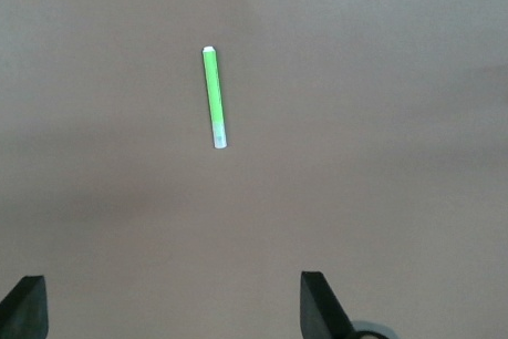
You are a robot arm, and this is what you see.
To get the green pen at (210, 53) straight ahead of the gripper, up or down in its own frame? up
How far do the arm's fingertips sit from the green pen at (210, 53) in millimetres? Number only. 412
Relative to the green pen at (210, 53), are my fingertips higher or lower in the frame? lower
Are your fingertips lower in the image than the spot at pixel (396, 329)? no
